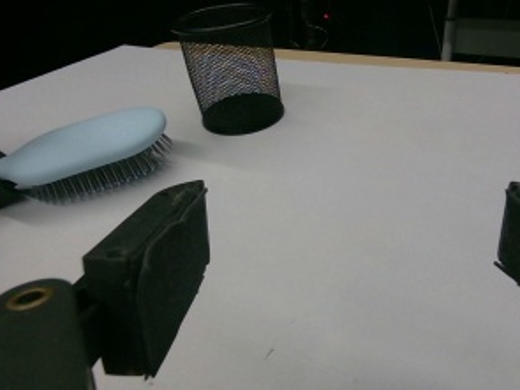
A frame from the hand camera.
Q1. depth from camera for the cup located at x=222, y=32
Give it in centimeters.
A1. Maybe 30.4 centimetres.

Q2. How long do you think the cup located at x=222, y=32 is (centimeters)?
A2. Roughly 12.4 centimetres.

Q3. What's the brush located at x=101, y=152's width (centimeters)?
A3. I'd say 5.9 centimetres.

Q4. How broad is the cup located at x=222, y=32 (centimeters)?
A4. I'd say 7.4 centimetres.

